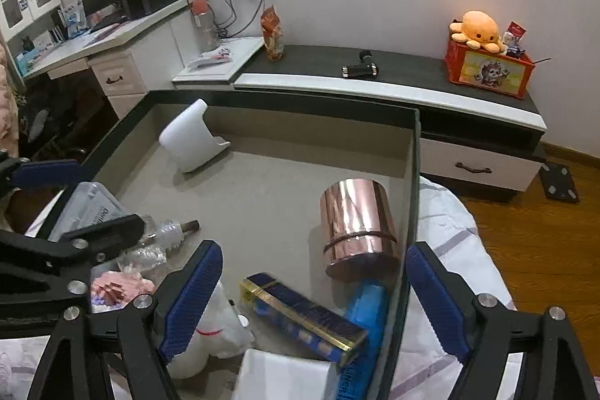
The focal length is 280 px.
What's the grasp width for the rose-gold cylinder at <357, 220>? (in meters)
0.041 meters
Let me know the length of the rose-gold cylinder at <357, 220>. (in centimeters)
6.1 centimeters
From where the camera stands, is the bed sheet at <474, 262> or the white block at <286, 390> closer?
the white block
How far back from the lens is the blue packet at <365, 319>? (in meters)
0.139 meters
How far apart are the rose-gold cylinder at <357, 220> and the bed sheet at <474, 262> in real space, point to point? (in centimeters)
10.0 centimeters
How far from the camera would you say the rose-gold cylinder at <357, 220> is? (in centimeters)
15.4 centimeters
